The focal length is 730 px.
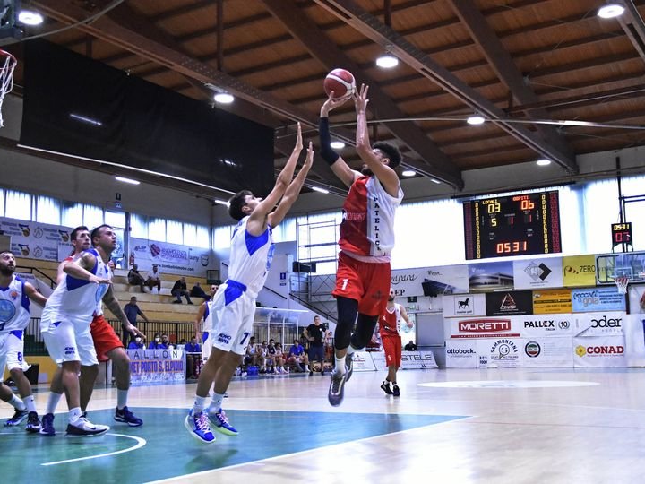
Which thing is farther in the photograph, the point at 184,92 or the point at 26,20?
the point at 184,92

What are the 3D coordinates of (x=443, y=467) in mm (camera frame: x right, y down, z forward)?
(740, 1374, 4448)

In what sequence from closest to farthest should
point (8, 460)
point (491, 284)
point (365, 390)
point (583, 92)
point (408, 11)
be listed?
point (8, 460) → point (365, 390) → point (408, 11) → point (583, 92) → point (491, 284)

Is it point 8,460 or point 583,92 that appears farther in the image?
point 583,92

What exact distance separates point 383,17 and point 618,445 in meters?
14.7

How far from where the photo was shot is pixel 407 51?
16371 mm

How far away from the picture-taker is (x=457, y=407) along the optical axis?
28.6ft

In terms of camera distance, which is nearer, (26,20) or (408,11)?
(26,20)

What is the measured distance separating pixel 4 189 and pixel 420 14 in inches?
677

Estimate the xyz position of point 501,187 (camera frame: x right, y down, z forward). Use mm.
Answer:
(7381, -2239, 30166)

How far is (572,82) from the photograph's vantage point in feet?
72.6

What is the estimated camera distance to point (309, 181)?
28.4 meters

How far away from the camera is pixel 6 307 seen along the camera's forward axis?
758 cm

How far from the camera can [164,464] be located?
187 inches

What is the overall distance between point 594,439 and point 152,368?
14.5 m

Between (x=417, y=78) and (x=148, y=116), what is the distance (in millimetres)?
8723

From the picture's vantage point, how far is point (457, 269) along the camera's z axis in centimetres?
3025

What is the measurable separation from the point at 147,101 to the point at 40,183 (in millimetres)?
13198

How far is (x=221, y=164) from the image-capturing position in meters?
18.6

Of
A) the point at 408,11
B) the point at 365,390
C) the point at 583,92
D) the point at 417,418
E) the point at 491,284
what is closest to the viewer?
the point at 417,418

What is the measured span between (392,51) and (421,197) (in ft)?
54.0

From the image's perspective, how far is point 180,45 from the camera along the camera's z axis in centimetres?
1976

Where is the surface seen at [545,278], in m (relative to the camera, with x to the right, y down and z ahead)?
(8.64, 1.41, 28.37)
